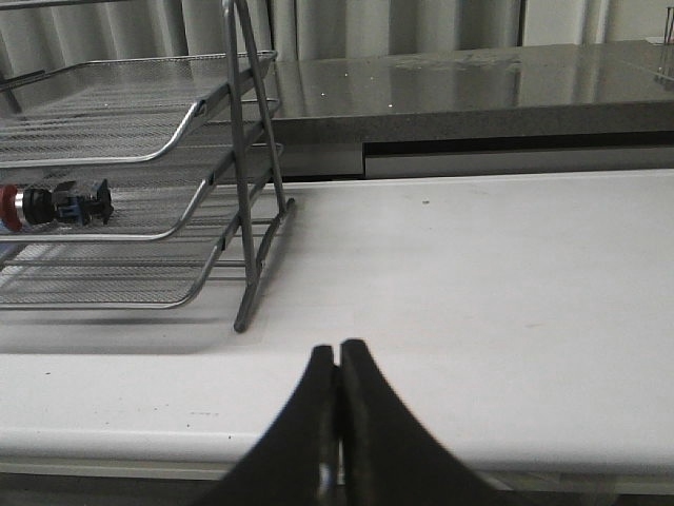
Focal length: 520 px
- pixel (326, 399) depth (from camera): 8.7cm
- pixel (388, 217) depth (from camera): 63.3cm
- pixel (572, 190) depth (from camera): 66.9cm
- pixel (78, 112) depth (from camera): 54.3cm
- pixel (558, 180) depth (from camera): 70.1cm
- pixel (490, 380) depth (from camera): 37.5cm
